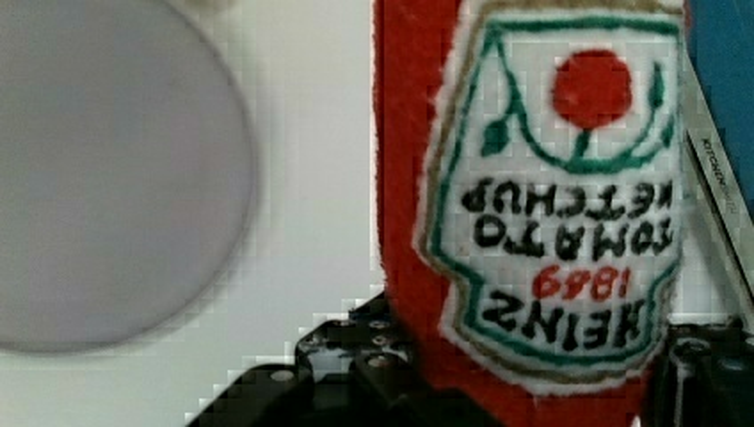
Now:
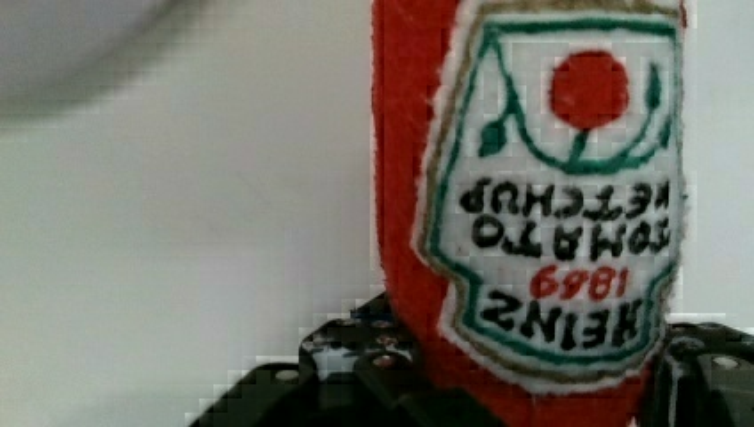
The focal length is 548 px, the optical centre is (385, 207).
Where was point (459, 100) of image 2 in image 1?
moved
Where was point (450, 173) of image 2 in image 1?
moved
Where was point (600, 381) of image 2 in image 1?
moved
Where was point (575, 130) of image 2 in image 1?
moved
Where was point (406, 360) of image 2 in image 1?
on the gripper
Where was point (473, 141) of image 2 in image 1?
moved
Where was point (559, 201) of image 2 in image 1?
moved
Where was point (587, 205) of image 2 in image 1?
moved
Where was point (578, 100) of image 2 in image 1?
moved
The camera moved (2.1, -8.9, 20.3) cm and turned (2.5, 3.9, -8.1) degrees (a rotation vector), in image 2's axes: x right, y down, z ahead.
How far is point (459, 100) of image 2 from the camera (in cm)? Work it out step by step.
Match in image 1: it moved, so can't triangulate
Estimated depth ≈ 9.5 cm
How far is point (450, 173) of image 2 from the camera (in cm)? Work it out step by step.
Match in image 1: it moved, so can't triangulate
Estimated depth ≈ 9.9 cm
